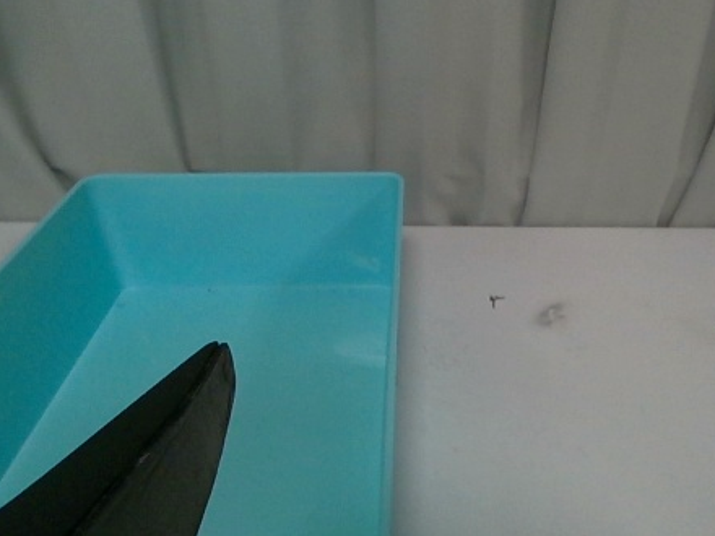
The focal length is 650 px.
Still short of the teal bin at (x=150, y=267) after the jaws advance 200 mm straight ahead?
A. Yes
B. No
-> A.
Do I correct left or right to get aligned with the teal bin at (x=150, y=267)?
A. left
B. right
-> A.
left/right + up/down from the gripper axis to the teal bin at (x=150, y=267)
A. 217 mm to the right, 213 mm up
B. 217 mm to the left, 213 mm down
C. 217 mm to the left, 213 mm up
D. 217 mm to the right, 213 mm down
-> B.
